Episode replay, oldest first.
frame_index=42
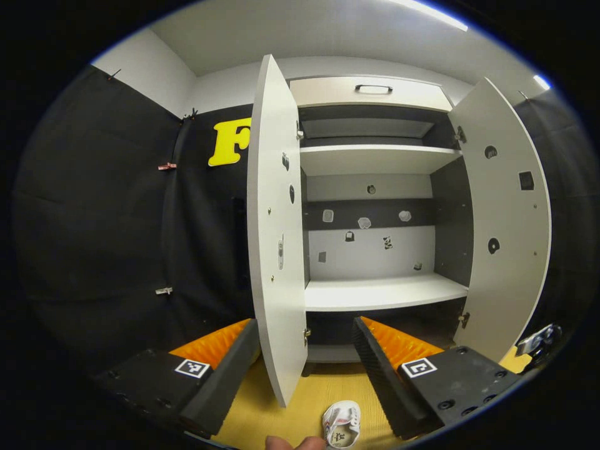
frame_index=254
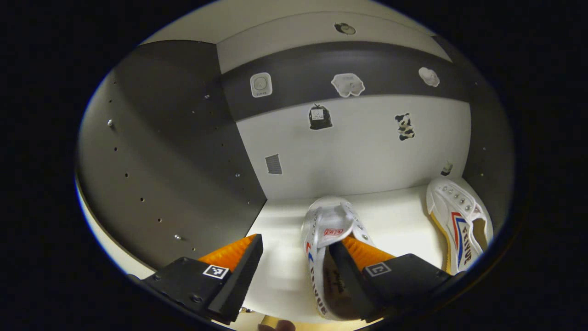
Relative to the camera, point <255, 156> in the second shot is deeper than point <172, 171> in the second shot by 15 centimetres.
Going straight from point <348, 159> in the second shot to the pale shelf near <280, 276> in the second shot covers 24 centimetres.
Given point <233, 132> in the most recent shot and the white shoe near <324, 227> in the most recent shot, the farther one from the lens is point <233, 132> in the most recent shot.
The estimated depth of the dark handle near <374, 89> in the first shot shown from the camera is 43 centimetres.
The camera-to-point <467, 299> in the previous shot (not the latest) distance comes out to 36 centimetres.
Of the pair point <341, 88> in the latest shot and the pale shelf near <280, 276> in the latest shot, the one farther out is point <341, 88> in the latest shot.
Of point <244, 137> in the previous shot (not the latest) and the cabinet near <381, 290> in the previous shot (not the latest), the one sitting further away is point <244, 137> in the previous shot (not the latest).
